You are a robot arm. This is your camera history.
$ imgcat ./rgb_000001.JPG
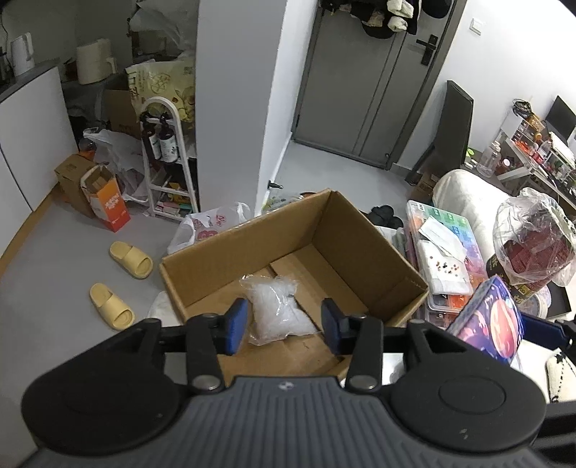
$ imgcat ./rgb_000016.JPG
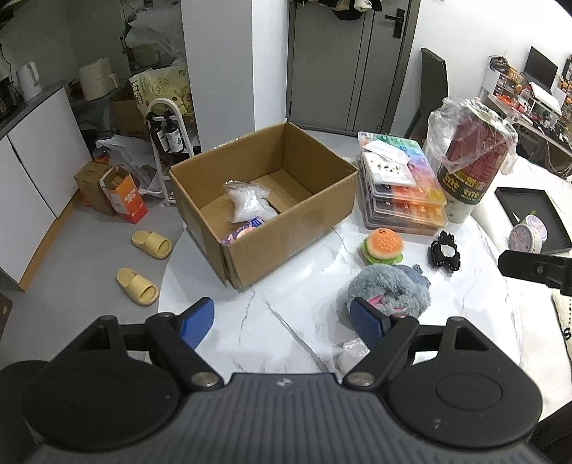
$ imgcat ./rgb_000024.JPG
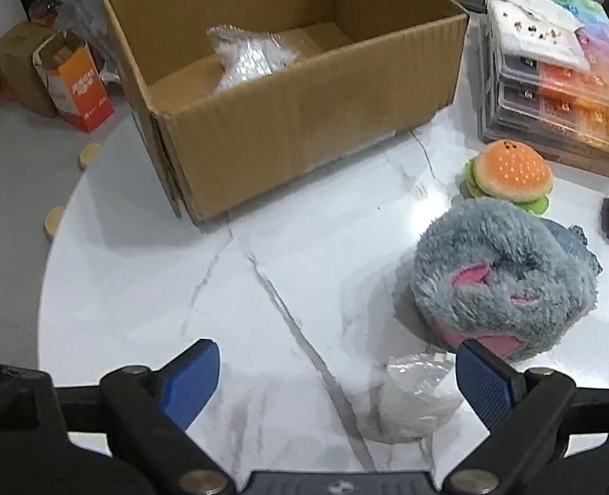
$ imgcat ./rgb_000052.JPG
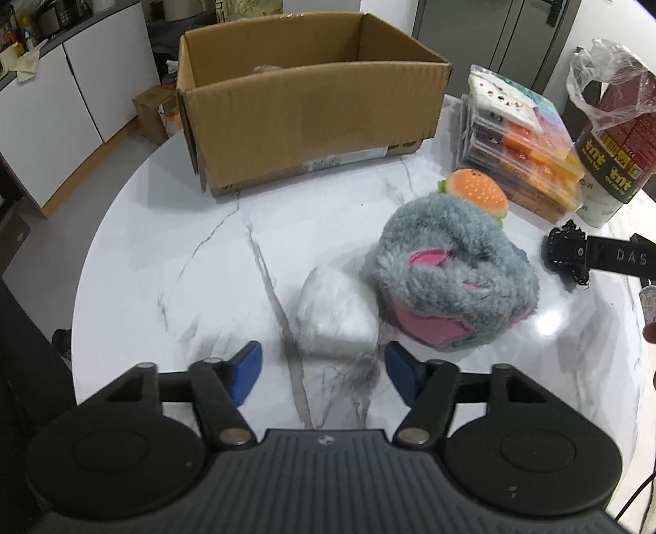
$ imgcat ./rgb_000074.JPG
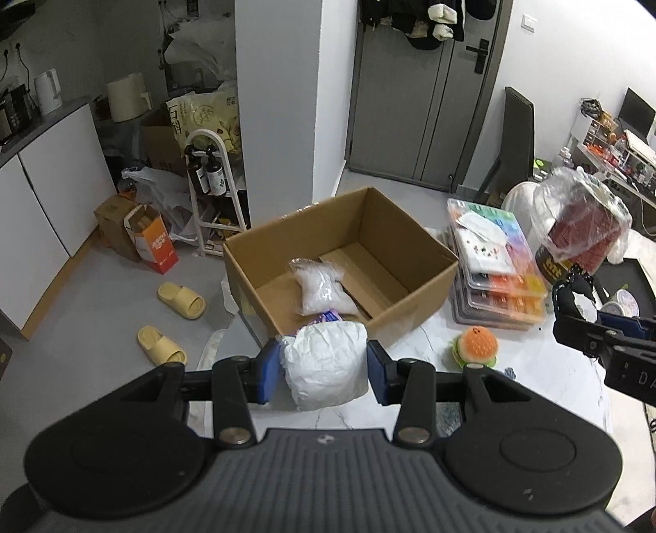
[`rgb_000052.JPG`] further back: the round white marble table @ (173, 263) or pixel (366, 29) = pixel (366, 29)
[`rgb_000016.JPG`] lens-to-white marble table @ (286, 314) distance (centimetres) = 30.8
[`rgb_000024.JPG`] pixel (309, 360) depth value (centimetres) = 24.3
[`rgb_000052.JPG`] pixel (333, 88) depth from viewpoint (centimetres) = 17.1
